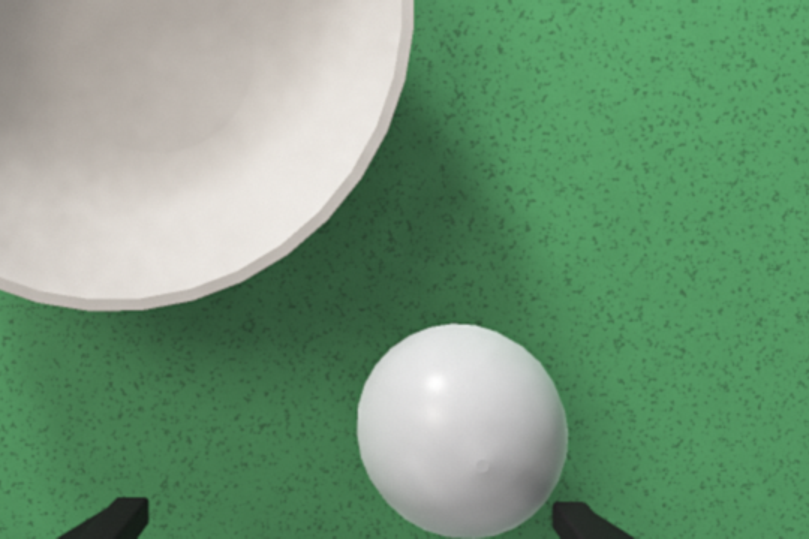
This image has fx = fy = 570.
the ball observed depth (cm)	13
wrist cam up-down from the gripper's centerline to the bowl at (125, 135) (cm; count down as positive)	-10
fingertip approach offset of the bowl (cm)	4
